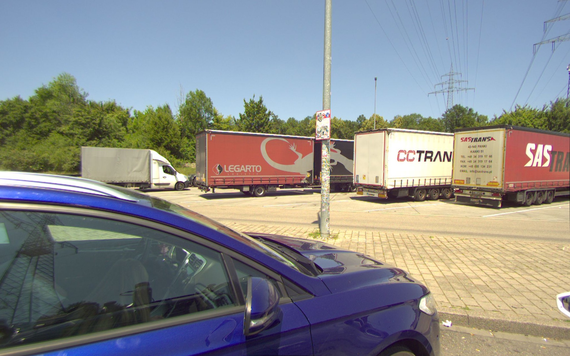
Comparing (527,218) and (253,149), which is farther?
(253,149)

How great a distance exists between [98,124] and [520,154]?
4275 centimetres

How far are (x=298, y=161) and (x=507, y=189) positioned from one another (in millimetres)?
12126

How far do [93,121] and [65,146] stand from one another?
13.7 ft

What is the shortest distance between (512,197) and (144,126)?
41235mm

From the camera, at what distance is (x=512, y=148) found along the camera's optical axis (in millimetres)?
14140

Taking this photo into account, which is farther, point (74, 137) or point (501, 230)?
point (74, 137)

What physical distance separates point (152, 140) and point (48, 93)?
21002 millimetres

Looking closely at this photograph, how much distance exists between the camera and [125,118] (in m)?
44.8

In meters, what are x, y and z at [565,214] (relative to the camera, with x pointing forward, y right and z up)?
(12.38, 11.79, -1.40)

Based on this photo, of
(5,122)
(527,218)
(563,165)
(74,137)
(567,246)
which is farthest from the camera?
(5,122)

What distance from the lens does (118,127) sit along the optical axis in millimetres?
40403

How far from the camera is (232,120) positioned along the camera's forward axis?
150 feet

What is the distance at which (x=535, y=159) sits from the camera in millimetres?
16074

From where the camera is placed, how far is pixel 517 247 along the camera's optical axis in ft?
18.9

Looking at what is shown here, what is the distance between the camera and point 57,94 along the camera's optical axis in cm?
3936

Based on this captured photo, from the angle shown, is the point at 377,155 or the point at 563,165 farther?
the point at 563,165

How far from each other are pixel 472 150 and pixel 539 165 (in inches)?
180

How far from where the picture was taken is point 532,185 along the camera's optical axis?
16.0 meters

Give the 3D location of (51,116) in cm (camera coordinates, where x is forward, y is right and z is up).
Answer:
(4226, -3407, 883)

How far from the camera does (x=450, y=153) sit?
52.5 feet

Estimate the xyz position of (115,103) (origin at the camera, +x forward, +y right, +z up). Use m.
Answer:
(49.71, -29.16, 12.48)

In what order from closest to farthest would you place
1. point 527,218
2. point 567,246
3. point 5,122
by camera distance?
point 567,246, point 527,218, point 5,122
